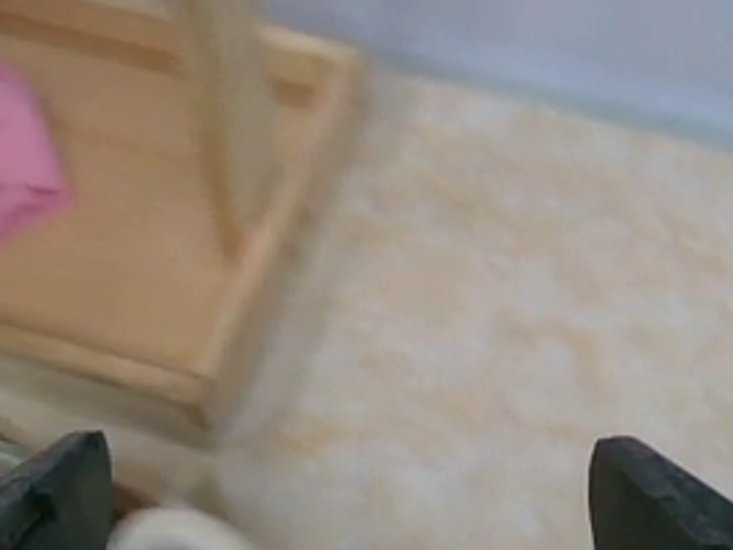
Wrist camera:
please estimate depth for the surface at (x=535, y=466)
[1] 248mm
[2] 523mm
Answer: [2]
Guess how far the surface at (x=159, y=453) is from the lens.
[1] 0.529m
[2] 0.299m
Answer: [1]
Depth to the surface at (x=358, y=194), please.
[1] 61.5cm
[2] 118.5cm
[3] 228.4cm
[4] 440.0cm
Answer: [1]
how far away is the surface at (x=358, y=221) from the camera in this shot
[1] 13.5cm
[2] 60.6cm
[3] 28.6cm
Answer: [2]
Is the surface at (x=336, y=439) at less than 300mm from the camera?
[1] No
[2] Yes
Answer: [1]
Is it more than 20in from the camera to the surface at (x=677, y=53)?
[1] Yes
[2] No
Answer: [1]
